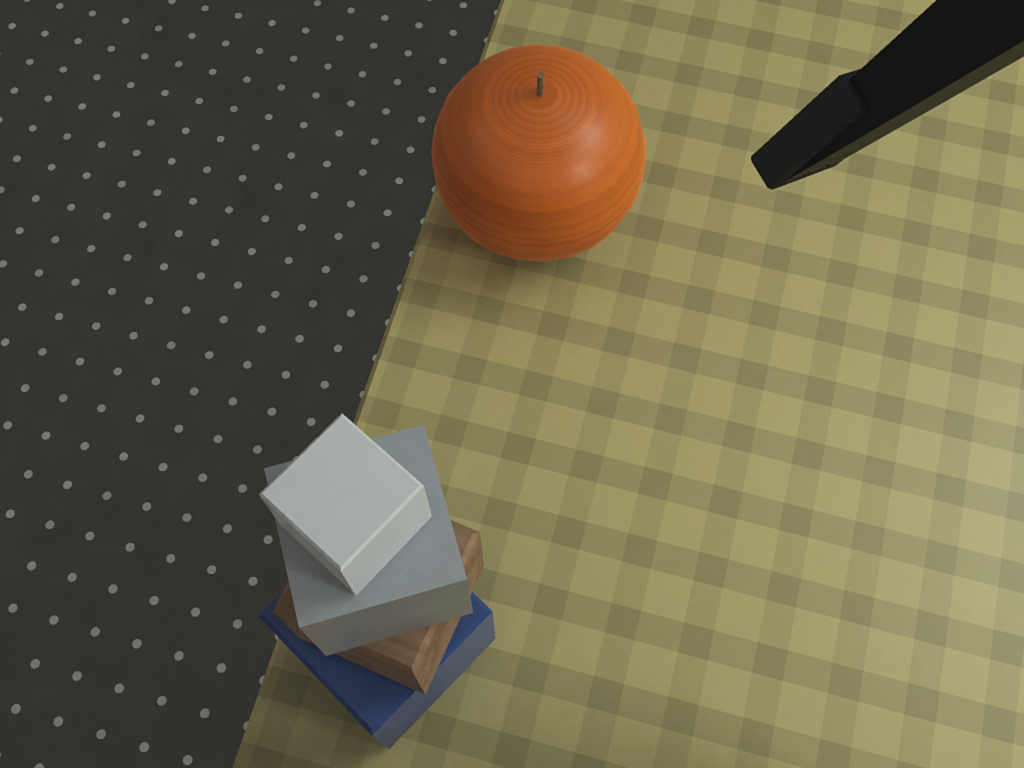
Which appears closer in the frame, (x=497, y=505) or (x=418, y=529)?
(x=418, y=529)

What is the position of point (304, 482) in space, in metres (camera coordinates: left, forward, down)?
(0.043, 0.237, 0.021)

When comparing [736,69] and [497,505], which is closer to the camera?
[497,505]

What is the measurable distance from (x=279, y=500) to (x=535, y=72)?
199 millimetres

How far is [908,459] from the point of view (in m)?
0.398

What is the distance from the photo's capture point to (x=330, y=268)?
134.7 cm

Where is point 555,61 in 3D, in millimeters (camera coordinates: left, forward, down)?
(-15, 381, -108)

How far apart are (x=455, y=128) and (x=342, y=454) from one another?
0.175m

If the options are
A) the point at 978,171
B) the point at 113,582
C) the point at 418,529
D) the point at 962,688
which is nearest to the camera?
the point at 418,529

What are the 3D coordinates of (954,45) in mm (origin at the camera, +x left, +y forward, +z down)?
(-54, 139, -42)

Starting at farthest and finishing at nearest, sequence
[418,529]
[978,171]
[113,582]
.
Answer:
[113,582] > [978,171] > [418,529]

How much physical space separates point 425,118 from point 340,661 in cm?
118.0

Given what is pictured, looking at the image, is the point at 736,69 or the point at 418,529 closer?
the point at 418,529

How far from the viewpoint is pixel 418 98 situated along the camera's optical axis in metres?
1.440

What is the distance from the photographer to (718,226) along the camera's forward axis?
43.5cm

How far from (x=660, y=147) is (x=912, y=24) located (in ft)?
1.015

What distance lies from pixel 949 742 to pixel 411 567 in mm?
208

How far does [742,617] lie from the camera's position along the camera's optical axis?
14.85 inches

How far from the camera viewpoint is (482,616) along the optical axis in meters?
0.330

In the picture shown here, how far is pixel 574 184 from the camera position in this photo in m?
0.374

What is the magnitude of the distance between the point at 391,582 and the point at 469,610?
0.124ft

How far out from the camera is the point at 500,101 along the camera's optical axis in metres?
0.374

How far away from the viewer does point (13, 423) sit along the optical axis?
127.3 cm
